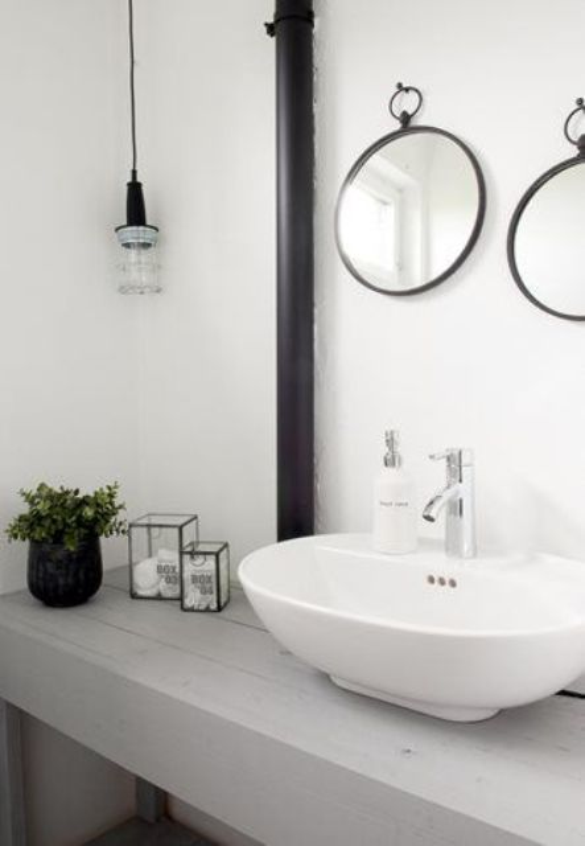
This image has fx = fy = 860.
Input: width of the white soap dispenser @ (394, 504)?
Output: 0.06 m
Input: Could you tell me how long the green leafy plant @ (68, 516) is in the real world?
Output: 0.19 m
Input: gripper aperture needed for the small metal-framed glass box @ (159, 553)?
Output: 0.09 m
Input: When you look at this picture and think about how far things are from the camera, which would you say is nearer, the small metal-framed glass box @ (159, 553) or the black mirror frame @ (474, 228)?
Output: The black mirror frame
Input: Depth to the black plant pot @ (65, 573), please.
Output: 1.41 m
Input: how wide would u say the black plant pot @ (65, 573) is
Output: 0.12 m
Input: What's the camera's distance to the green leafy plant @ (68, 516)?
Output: 1.43 m
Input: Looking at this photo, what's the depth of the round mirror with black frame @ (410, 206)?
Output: 1.33 m
